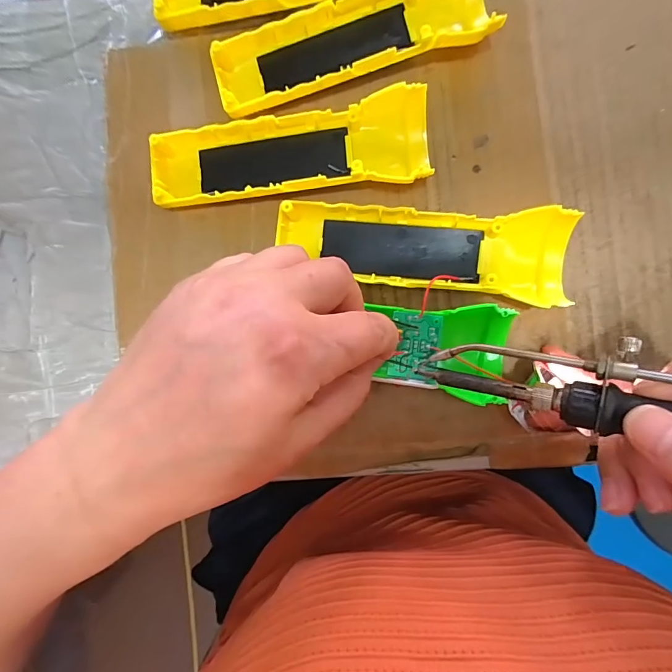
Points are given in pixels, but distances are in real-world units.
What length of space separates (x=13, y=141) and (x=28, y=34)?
7.5 centimetres

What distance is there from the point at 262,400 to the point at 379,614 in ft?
0.412

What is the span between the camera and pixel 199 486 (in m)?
0.142

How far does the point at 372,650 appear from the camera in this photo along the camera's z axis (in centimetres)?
17.1

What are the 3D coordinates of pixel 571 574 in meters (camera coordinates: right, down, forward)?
(0.114, 0.116, 0.197)

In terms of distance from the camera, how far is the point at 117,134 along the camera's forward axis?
26.0 cm

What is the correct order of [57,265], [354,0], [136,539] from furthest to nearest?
1. [57,265]
2. [354,0]
3. [136,539]

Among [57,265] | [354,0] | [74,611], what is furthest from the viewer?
[74,611]

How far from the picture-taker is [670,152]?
233mm

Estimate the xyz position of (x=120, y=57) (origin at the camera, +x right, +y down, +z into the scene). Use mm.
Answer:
(-140, -181, 263)

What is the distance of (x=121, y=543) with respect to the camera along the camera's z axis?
0.150 m

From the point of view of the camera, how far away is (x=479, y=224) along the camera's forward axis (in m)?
0.223

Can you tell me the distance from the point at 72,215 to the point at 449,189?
245 mm

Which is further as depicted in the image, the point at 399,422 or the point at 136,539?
the point at 399,422

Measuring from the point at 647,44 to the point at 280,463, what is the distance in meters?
0.311

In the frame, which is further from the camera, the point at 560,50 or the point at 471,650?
the point at 560,50

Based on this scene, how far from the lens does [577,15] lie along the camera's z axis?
242 mm

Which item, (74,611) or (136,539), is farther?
(74,611)

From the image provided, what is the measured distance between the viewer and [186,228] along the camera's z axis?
25.6 cm

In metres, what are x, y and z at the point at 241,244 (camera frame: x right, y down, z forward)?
(-0.059, -0.057, 0.254)

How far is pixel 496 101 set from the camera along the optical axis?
0.799ft

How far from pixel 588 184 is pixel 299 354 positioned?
0.694ft

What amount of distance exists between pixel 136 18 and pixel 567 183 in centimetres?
29.9
